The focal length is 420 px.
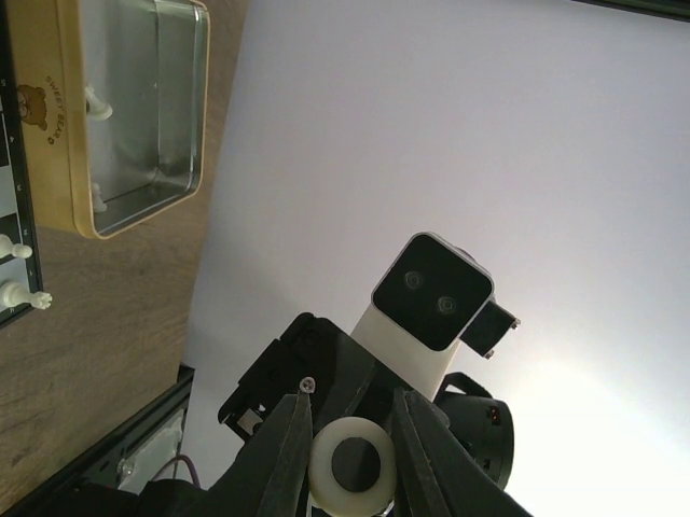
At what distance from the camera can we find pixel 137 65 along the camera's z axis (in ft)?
1.292

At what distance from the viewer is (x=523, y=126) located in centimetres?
68.1

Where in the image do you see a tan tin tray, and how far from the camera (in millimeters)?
(140, 107), 412 millimeters

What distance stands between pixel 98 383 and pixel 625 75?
853mm

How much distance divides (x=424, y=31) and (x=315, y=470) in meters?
0.739

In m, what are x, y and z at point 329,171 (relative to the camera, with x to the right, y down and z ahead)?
(-0.033, -0.150, 0.700)

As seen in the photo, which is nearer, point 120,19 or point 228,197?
point 120,19

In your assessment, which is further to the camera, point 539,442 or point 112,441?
point 539,442

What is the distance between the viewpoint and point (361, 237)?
70.7 cm

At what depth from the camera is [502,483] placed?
0.242 meters

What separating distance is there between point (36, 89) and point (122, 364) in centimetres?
32.9

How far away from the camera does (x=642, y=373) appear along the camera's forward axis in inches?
27.20

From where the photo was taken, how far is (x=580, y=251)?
27.01 inches

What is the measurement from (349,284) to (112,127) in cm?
43.0

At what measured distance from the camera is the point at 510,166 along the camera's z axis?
2.249 feet

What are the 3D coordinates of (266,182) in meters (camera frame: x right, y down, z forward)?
(-0.137, -0.132, 0.702)

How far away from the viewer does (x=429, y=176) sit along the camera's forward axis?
0.695 m

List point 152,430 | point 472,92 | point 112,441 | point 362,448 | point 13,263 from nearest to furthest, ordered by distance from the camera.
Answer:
point 362,448 < point 13,263 < point 112,441 < point 152,430 < point 472,92
